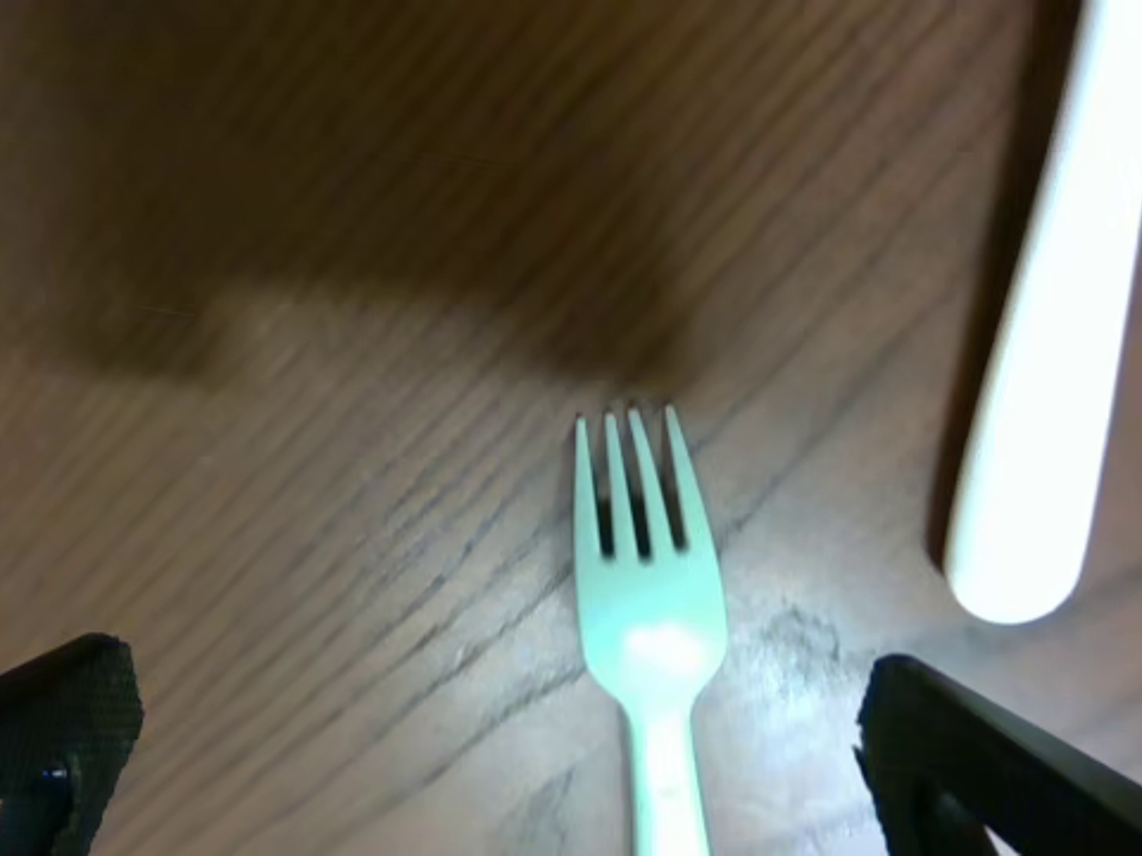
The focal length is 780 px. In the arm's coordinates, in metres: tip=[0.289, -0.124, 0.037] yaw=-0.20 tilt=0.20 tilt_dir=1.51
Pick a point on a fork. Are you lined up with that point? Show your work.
Fork: at (650, 583)
Going straight down, the gripper lands at: (500, 551)
Offset right in the picture ≈ 0.026 m
Offset up in the picture ≈ -0.002 m
Picture right, in the arm's axes = (cos(yaw), sin(yaw)) = (cos(-0.20), sin(-0.20)) = (0.980, -0.199)
Picture up, in the arm's axes = (-sin(yaw), cos(yaw)) = (0.199, 0.980)
Move = offset right * picture right + offset up * picture up = 0.026 * (0.980, -0.199) + (-0.002) * (0.199, 0.980) = (0.025, -0.007) m
New position = tip + move = (0.289, -0.124) + (0.025, -0.007) = (0.314, -0.131) m
Distance to move = sqrt(0.025^2 + (-0.007)^2) = 0.026 m
Lined up (within 0.02 m)? 0.026 >= 0.02, so no
